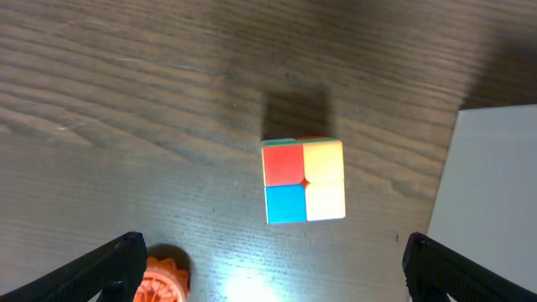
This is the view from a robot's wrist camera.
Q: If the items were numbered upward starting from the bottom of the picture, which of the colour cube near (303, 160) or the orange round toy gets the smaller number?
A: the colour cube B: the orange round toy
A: B
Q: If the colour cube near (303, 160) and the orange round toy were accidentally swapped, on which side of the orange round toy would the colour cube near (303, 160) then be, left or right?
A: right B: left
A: B
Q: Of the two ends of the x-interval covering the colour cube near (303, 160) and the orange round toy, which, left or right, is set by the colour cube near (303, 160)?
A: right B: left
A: A
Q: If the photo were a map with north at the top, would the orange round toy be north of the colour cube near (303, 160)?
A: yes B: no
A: B
